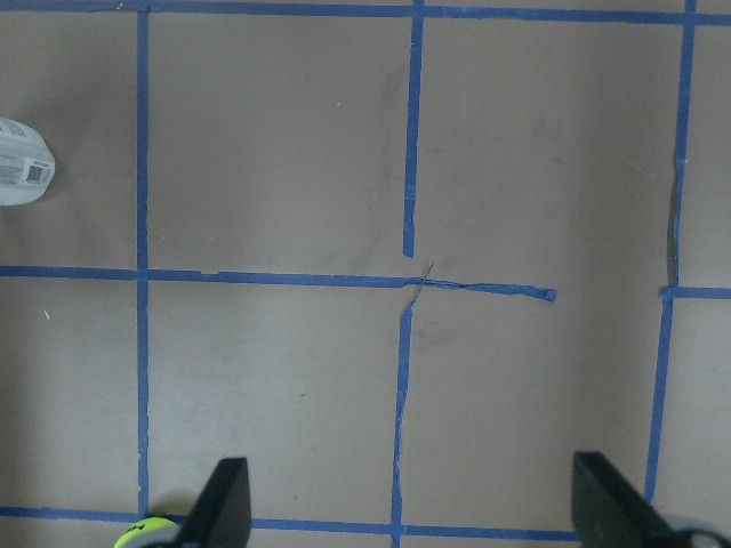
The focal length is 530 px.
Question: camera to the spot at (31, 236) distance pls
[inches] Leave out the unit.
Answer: 19.2

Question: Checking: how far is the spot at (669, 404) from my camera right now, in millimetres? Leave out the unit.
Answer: 488

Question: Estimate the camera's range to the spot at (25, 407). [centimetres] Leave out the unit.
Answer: 50.0

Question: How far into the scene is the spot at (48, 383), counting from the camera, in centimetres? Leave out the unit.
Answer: 49.7

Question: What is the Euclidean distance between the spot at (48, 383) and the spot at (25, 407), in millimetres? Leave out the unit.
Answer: 33

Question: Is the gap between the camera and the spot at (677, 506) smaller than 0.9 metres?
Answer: Yes.

